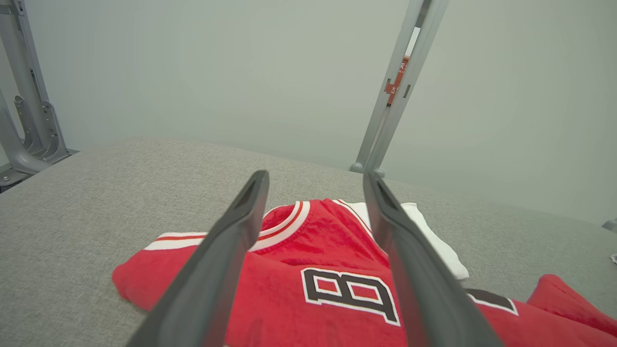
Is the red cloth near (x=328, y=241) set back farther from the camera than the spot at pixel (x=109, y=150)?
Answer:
no
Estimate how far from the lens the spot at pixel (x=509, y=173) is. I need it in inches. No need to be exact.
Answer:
28 in
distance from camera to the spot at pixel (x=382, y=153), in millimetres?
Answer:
722 mm
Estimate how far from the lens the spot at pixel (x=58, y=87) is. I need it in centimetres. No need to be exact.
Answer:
67 cm
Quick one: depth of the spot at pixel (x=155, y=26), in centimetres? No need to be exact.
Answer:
58 cm
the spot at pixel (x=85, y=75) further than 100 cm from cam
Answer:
no
